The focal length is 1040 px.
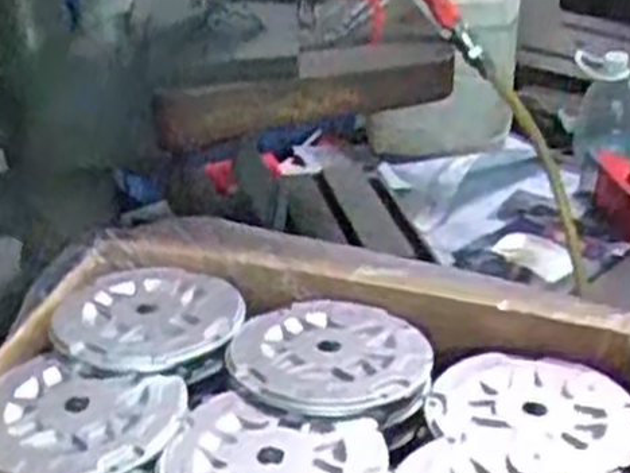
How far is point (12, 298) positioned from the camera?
1.09m

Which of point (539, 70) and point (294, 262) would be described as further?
point (539, 70)

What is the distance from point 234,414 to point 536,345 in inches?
8.41

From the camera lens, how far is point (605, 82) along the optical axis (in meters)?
1.32

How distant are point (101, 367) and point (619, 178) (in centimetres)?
68.9

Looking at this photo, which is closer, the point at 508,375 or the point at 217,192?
the point at 508,375

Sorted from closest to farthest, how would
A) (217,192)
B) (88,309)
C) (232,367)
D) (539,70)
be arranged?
(232,367), (88,309), (217,192), (539,70)

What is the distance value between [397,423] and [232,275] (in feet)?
0.63

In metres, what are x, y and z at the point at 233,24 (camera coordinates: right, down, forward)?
(-0.069, -0.178, 0.870)

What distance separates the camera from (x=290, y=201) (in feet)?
3.72

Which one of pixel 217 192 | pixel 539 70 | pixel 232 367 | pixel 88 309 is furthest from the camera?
pixel 539 70

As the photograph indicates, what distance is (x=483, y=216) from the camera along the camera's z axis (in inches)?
46.94

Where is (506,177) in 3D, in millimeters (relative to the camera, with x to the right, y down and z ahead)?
(226, -70, 1224)

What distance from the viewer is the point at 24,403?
676 millimetres

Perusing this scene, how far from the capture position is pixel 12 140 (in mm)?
978

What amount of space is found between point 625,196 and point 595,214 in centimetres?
4.1

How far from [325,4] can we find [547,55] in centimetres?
65.0

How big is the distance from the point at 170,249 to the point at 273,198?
0.32 metres

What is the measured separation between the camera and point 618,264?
1.12 m

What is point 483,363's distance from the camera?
715 millimetres

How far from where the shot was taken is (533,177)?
1222 millimetres

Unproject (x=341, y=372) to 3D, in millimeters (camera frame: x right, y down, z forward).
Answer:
(17, 90, 689)

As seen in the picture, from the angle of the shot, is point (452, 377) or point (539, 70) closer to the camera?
point (452, 377)
